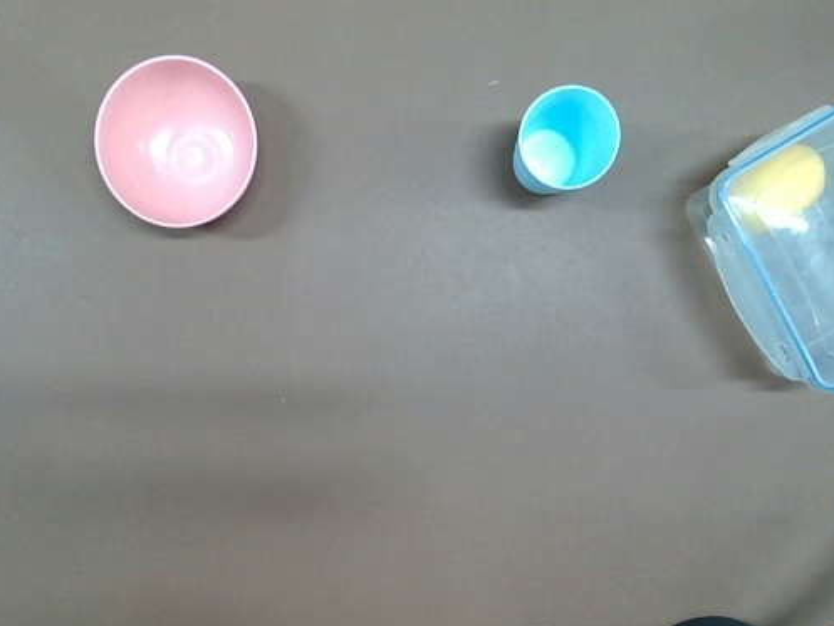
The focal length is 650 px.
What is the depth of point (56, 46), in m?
0.56
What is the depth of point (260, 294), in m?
0.59
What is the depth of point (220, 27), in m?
0.56
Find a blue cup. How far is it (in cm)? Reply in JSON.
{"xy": [571, 130], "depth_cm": 54.5}
